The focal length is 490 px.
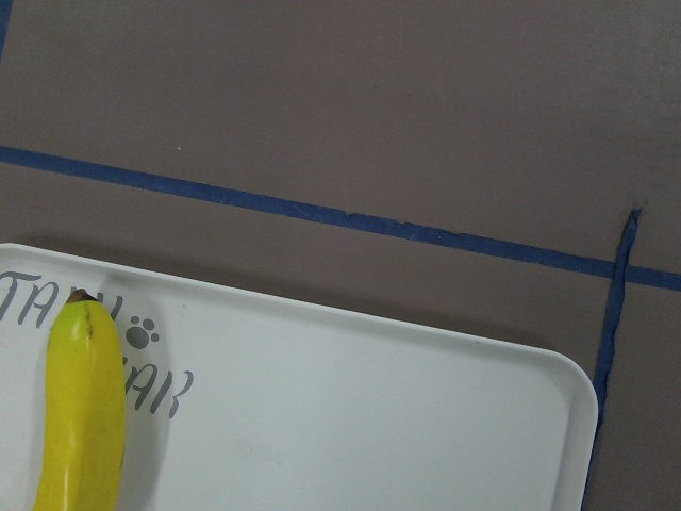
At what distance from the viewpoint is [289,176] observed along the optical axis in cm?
30.1

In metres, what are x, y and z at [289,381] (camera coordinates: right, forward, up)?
(-0.030, 0.295, -0.073)

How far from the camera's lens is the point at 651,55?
0.30 meters

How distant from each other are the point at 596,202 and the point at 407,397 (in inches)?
6.39

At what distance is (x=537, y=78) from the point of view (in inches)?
11.79

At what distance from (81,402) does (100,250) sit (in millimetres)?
91

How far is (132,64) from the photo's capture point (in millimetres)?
305

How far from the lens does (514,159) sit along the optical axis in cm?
29.8

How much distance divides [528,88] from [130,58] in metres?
0.24

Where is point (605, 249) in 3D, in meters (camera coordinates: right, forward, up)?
(0.158, 0.295, 0.005)

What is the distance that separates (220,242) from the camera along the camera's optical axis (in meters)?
0.30

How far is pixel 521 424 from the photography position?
0.952 ft

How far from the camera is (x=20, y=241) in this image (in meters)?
0.30

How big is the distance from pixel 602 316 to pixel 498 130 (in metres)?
0.13

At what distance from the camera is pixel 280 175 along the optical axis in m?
0.30

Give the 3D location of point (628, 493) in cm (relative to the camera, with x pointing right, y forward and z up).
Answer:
(17.0, 29.0, -13.9)

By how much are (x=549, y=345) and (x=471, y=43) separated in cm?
18.8

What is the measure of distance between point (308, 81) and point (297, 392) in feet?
0.62
